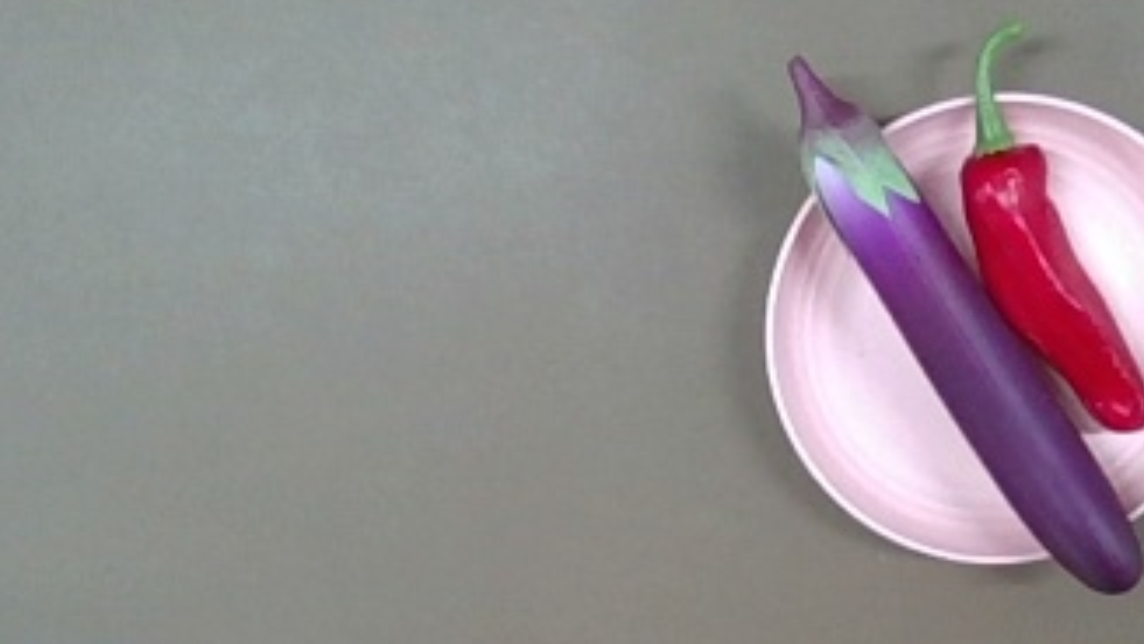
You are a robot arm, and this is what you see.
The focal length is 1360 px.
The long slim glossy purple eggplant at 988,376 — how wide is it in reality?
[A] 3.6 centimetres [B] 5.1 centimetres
A

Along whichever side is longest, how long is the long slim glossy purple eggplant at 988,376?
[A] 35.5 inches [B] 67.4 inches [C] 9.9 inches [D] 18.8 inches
C

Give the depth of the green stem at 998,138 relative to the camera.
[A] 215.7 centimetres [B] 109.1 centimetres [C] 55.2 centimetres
C

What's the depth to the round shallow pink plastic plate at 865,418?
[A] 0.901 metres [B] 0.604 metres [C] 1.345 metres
B

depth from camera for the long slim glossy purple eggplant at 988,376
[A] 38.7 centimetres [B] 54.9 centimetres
B

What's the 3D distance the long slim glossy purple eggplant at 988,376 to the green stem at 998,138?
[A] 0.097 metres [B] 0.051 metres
A

